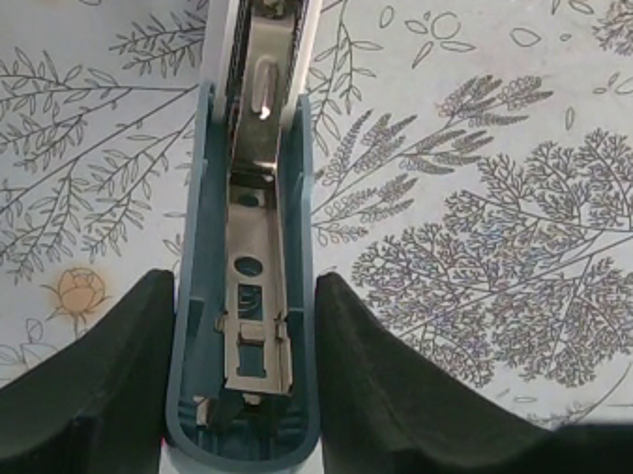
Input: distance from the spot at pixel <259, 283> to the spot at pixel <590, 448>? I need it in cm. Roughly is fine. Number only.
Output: 12
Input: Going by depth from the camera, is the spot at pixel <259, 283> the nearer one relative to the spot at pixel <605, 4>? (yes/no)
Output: Yes.
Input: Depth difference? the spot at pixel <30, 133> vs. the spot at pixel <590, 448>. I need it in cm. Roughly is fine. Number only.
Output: 18
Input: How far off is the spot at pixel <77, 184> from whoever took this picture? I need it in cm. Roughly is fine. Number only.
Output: 23
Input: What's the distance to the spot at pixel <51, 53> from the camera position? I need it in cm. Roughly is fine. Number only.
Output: 21
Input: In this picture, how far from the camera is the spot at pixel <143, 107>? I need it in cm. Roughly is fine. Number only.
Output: 22
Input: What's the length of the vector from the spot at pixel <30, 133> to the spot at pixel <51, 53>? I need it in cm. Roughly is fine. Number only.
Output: 3
